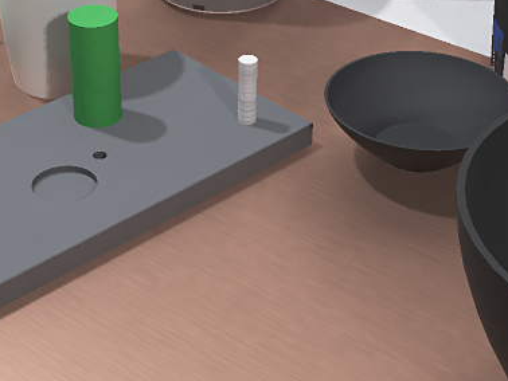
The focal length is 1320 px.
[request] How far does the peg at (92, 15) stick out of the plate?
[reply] ~52 millimeters
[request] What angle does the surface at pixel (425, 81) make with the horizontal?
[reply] ~48°
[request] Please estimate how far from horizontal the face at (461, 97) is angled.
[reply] ~46°
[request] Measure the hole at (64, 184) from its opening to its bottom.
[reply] ~3 millimeters
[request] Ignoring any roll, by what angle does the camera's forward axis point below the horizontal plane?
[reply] ~35°
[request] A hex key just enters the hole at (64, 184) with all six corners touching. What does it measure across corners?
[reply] ~28 millimeters
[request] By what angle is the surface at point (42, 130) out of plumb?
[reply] ~90°
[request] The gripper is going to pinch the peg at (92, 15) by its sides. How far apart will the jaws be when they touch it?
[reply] ~22 millimeters
